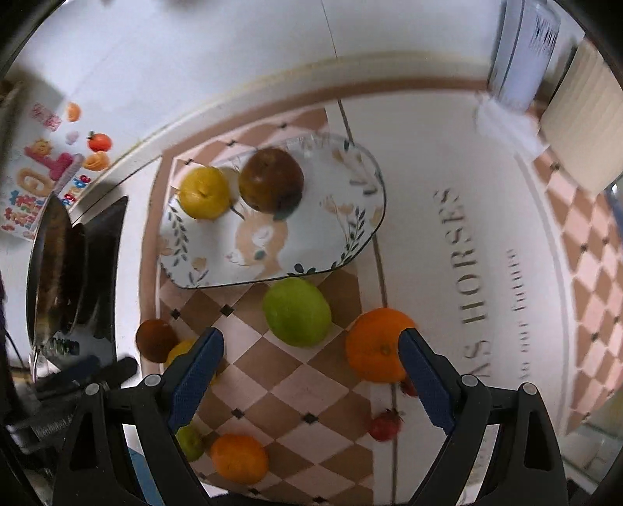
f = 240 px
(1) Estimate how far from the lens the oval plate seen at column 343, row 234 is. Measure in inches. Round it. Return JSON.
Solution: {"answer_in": 9}
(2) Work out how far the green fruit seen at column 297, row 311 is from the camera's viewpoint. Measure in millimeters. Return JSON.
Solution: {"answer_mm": 186}
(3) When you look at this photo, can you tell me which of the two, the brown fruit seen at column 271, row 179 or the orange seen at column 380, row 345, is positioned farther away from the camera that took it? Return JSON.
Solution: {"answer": "brown fruit"}
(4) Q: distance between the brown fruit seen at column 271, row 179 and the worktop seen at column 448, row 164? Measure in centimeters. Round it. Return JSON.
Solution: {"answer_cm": 20}
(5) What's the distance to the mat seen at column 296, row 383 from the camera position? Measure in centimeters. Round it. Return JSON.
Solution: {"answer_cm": 22}
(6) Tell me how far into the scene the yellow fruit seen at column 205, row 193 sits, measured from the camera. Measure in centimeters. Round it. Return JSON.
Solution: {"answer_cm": 23}
